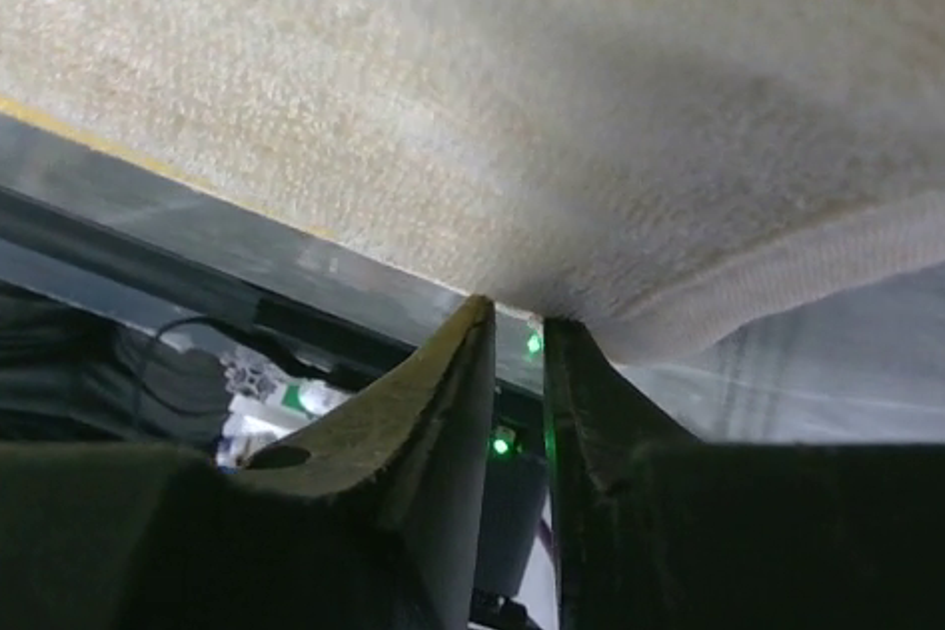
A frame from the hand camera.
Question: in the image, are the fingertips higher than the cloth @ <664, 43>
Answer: No.

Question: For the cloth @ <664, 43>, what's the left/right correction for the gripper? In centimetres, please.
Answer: 1.6 cm to the right.

